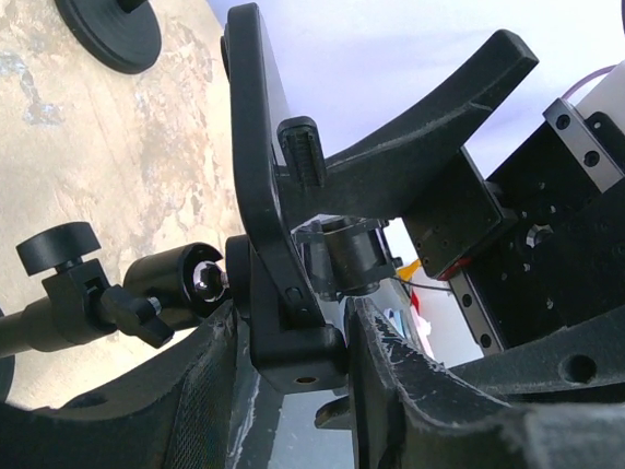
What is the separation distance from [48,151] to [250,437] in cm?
30.7

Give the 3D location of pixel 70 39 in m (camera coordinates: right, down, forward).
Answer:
(-0.202, -0.163, 0.395)

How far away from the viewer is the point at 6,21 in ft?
1.13

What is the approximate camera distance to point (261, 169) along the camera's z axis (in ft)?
0.33

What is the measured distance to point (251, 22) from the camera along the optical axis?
12.0 cm

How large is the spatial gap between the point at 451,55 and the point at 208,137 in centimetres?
37.4

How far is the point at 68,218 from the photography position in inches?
13.72

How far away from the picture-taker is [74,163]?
0.37m

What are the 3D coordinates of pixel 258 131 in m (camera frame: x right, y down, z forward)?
(-0.012, -0.023, 0.105)

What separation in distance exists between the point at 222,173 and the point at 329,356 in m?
0.45

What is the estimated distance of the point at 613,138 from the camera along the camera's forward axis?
0.543ft

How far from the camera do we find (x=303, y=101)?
2.471 feet

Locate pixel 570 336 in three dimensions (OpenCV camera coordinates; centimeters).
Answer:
(7.6, 3.0, 13.5)

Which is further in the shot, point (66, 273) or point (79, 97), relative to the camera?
point (79, 97)

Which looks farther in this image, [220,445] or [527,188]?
[527,188]

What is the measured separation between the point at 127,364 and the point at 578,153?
0.33m

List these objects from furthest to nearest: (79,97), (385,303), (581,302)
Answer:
(385,303) → (79,97) → (581,302)

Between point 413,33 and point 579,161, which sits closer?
point 579,161

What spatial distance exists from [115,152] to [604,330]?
15.20 inches

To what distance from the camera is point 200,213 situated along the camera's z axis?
49.2 centimetres

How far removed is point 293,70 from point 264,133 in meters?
0.66

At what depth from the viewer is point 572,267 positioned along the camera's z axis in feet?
0.53

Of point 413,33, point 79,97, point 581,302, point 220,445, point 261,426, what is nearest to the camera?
point 220,445
